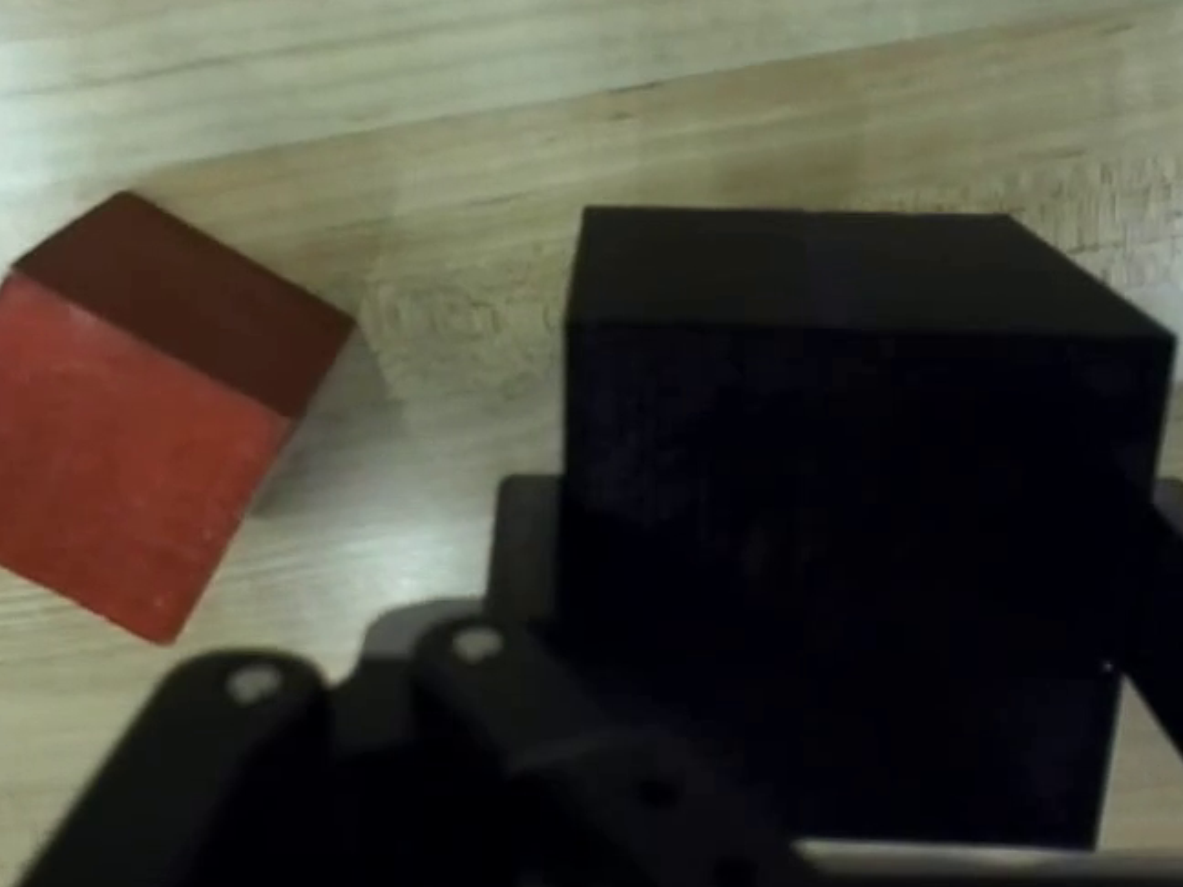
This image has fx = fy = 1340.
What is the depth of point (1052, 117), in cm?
23.7
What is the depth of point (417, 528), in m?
0.274
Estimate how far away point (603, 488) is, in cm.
14.7
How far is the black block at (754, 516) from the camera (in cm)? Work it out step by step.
Real size ~ 5.9 cm
Endpoints: (563, 505), (1102, 537)
Size in pixels = sqrt((1102 - 563)**2 + (537 - 505)**2) = 540 px
Distance from the camera = focal length * real size / size in pixels = 1340 * 5.9 / 540 = 14.6 cm
